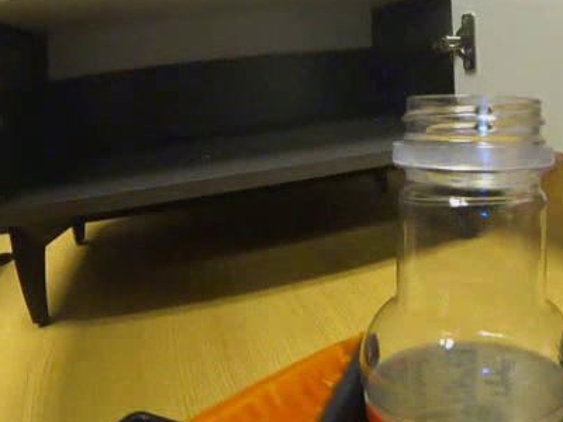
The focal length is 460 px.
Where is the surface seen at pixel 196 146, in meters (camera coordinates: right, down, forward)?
(-0.108, -0.083, 0.545)

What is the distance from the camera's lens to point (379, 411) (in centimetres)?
11.1

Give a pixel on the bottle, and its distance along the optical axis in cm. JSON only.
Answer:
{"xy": [472, 345], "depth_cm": 9.8}

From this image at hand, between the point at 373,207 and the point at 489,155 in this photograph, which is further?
the point at 373,207

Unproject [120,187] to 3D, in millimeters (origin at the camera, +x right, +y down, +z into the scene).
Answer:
(-148, -18, 390)

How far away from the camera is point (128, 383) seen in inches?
13.08

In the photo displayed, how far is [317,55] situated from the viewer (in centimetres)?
60.0

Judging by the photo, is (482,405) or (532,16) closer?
(482,405)

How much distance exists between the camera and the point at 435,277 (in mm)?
102

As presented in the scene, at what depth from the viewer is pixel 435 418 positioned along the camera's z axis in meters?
0.098

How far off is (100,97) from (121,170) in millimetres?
174

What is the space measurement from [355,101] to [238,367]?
1.491 ft

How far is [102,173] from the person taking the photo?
0.458 meters

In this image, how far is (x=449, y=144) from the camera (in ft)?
0.298

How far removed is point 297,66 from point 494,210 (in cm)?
55.8

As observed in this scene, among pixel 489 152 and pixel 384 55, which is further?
pixel 384 55

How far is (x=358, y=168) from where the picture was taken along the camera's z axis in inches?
16.32

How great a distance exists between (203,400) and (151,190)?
191mm
